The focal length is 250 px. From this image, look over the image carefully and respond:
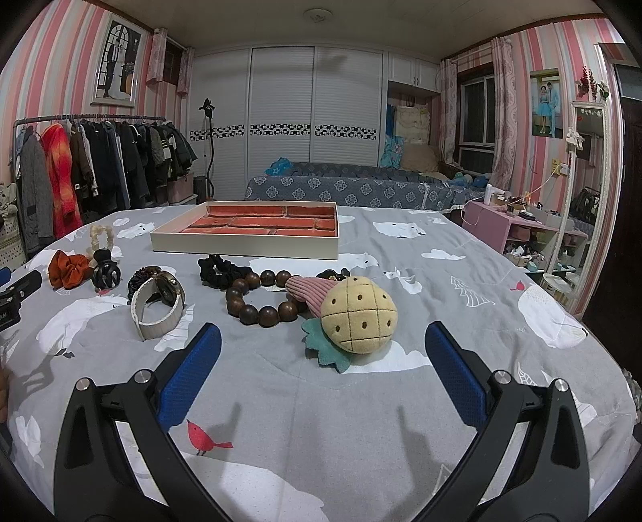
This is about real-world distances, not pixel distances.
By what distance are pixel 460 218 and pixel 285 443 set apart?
2.025m

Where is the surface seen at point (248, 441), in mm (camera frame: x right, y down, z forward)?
(-44, 114, 116)

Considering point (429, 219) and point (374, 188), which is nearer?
point (429, 219)

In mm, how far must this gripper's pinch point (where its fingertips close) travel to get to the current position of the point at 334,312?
56

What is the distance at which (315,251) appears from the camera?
0.363 metres

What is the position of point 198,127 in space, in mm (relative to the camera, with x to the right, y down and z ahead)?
(-1852, -1953, 3069)

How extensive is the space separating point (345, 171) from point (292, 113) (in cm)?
117.0

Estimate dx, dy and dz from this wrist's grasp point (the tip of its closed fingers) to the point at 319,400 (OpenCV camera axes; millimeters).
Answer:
(-2, 63, 20)

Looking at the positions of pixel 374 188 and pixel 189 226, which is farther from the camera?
pixel 374 188

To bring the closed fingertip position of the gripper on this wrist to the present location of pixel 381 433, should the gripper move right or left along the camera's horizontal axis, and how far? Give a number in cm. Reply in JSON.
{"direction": "right", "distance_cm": 3.8}

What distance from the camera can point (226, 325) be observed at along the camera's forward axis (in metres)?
0.219

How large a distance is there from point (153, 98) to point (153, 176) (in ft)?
4.338

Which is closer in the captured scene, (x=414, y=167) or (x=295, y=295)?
(x=295, y=295)

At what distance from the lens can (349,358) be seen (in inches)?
7.17

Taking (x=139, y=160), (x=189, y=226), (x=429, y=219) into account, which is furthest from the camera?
(x=139, y=160)

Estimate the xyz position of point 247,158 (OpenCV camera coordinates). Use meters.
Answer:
(-1.074, -1.431, 3.343)

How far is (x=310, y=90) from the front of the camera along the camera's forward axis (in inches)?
117.45

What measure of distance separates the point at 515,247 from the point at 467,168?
1.934 metres

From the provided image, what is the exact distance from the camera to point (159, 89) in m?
2.149

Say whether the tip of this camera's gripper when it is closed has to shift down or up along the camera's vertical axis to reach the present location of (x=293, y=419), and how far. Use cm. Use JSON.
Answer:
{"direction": "down", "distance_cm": 6.9}

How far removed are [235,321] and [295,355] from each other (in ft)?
0.245

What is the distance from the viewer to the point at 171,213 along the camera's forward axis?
0.608 metres

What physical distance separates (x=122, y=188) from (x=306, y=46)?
3126 millimetres

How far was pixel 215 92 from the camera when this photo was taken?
9.411ft

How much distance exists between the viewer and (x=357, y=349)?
17.3 cm

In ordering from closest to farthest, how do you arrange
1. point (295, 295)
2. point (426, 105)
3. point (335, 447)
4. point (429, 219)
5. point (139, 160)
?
point (335, 447), point (295, 295), point (429, 219), point (139, 160), point (426, 105)

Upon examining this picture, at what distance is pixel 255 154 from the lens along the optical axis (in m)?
3.330
